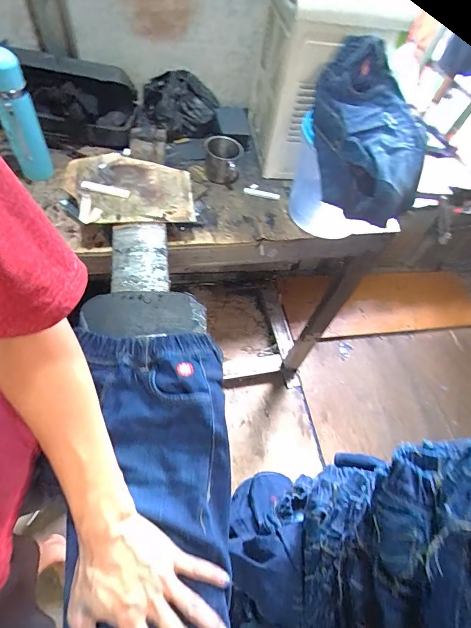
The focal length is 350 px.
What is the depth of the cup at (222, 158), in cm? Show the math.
Endpoints: (224, 135), (225, 185)
Actual size ~ 11.3 cm
Apparent size = sqrt((225 - 224)**2 + (185 - 135)**2) = 50 px
Distance = focal length * actual size / apparent size = 350 * 11.3 / 50 = 79.1 cm
